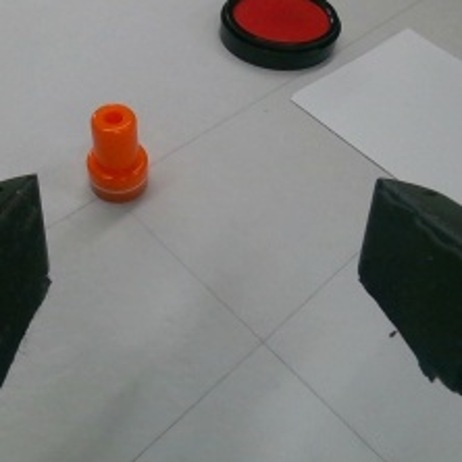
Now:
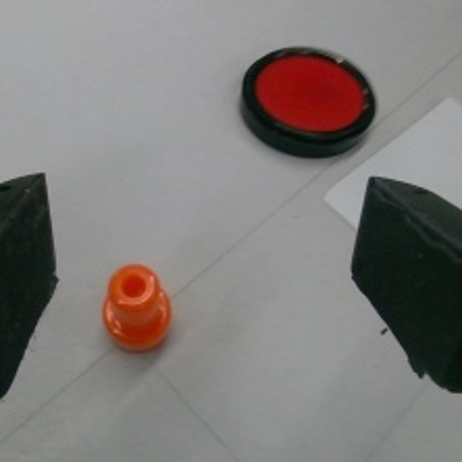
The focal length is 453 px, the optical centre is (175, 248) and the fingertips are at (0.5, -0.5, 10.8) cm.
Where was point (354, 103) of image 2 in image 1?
[321, 22]
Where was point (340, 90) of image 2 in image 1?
[308, 14]
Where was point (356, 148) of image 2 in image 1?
[324, 64]
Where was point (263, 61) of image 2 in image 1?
out of view
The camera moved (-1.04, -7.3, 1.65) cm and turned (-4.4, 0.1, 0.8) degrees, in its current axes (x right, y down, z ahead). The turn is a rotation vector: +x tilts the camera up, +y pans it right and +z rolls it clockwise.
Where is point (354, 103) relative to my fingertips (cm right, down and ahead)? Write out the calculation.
Same point in image 1: (321, 22)
Lens distortion: small
With the camera's turn undone = (321, 22) rotated by (4.4, -0.1, -0.8) degrees = (323, -25)
Shift in y = -25 − 103 = -128 px
Pixels from centre = -25 − 248 = -273 px
Depth = (focal length × move down − pixels from centre × move ahead) / shift = (453 × (-7.3) − (-273) × 1.65) / (-128) = (-3306.9 − (-450.45)) / (-128) = -2856.45 / (-128) = 22.3 cm
Right of the camera = (x − centre x) × depth / focal length = (354 − 175) × 22.3 / 453 = 8.8 cm
Down from the camera = (y − centre y) × depth / focal length = (103 − 248) × 22.3 / 453 = -7.1 cm
From the fingertips = (right, down, depth) − fingertips = (8.8, -7.1, 22.3) − (0.5, -0.5, 10.8) = (8.3, -6.6, 11.5) cm
Would closing now pinch that exact spot? no
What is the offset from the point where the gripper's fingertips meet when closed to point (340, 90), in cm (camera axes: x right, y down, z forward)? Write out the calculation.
Same point in image 1: (308, 14)
Lens distortion: small
With the camera's turn undone = (308, 14) rotated by (4.4, -0.1, -0.8) degrees = (309, -34)
Shift in y = -34 − 90 = -124 px
Pixels from centre = -34 − 248 = -282 px
Depth = (focal length × move down − pixels from centre × move ahead) / shift = (453 × (-7.3) − (-282) × 1.65) / (-124) = (-3306.9 − (-465.3)) / (-124) = -2841.6 / (-124) = 22.9 cm
Right of the camera = (x − centre x) × depth / focal length = (340 − 175) × 22.9 / 453 = 8.3 cm
Down from the camera = (y − centre y) × depth / focal length = (90 − 248) × 22.9 / 453 = -8.0 cm
From the fingertips = (right, down, depth) − fingertips = (8.3, -8.0, 22.9) − (0.5, -0.5, 10.8) = (7.8, -7.5, 12.1) cm
Would closing now pinch that exact spot? no
